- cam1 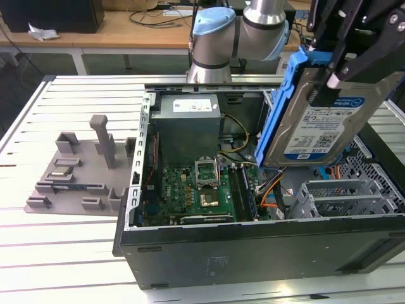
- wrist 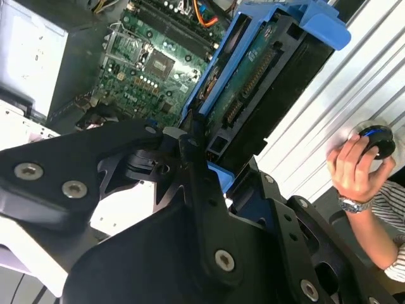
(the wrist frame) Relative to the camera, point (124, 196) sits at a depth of 64.8 cm.
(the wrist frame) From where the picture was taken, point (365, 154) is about 44.6 cm away.
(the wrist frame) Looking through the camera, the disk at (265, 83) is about 11.2 cm away.
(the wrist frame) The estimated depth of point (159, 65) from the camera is 44.4 cm.
